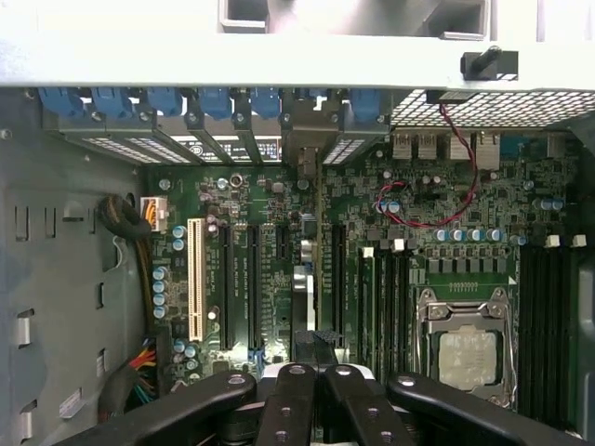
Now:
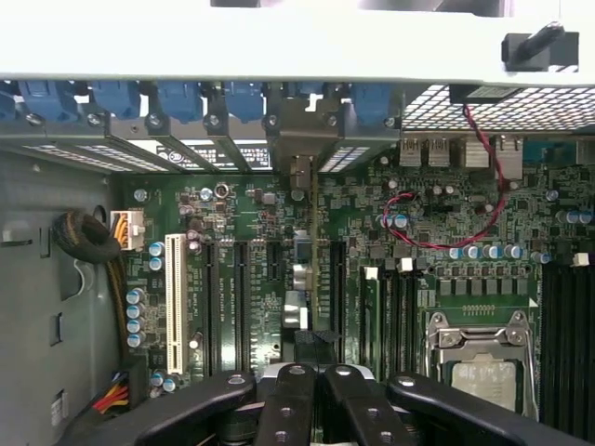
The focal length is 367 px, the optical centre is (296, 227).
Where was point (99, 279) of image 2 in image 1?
[130, 257]
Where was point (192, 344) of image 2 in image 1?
[211, 315]
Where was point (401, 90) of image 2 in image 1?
[389, 93]
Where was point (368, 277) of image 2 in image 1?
[365, 255]
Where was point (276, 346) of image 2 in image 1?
[284, 318]
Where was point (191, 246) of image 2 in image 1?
[210, 229]
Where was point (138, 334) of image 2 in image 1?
[163, 307]
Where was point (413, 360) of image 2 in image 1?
[405, 330]
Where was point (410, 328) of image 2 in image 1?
[402, 302]
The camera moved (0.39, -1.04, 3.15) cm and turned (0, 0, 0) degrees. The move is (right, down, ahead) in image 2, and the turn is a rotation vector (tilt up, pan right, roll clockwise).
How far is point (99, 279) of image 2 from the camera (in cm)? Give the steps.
Same point in image 1: (130, 257)
Lens distortion: small
Without the rotation = (130, 257) rotated by (0, 0, 0) degrees = (130, 257)
Shift in x = 130 - 99 = 31 px
Pixels from centre = 130 - 296 = -166 px
Depth = (focal length · move right - pixels from centre · move ahead) / shift = (367 · 0.39 - (-166) · 3.15) / 31 = (143.13 - (-522.9)) / 31 = 666.03 / 31 = 21.5 cm
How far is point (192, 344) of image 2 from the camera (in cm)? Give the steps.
Same point in image 1: (211, 315)
Lens distortion: small
Without the rotation = (211, 315) rotated by (0, 0, 0) degrees = (211, 315)
Shift in y = 315 - 344 = -29 px
Pixels from centre = 315 - 227 = 88 px
Depth = (focal length · move down - pixels from centre · move ahead) / shift = (367 · (-1.04) - 88 · 3.15) / (-29) = (-381.68 - 277.2) / (-29) = -658.88 / (-29) = 22.7 cm
